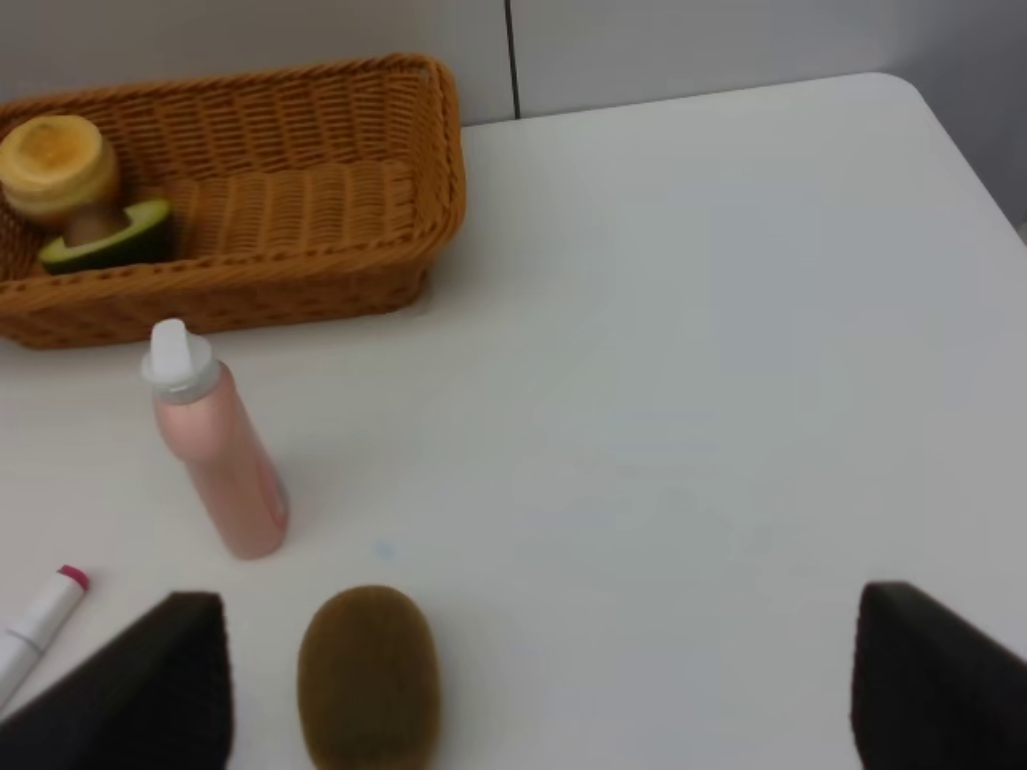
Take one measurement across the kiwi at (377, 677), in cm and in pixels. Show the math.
Physical span ≈ 5.3 cm
Endpoints: (297, 677), (438, 677)
Span in pixels = 438 − 297 = 141 px
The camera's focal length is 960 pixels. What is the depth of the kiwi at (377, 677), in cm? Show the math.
Distance from the camera = focal length × physical span ÷ span in pixels = 960 × 5.3 ÷ 141 = 36.1 cm
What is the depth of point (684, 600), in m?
0.41
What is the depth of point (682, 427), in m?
0.47
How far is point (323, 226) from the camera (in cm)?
59.6
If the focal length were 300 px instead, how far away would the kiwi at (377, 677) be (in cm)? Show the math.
Distance from the camera = focal length × physical span ÷ span in pixels = 300 × 5.3 ÷ 141 = 11.3 cm
